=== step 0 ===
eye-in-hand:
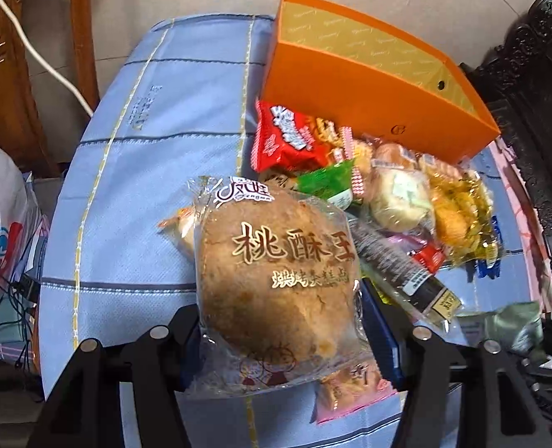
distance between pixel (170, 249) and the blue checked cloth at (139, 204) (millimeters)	55
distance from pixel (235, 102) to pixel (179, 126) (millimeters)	76
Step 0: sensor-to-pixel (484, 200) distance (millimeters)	248
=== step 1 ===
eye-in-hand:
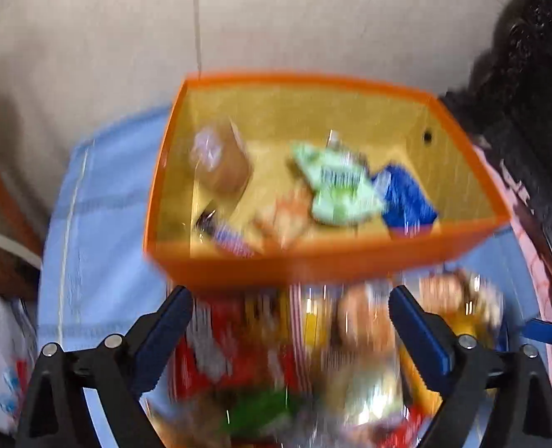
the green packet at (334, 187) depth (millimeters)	250
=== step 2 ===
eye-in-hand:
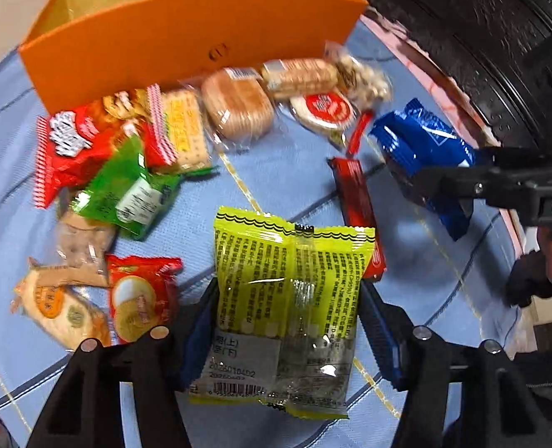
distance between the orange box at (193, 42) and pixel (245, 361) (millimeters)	242
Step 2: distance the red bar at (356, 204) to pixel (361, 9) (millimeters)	235
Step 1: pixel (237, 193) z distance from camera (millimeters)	282
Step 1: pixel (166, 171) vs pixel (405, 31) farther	pixel (405, 31)
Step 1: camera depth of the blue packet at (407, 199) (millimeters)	271
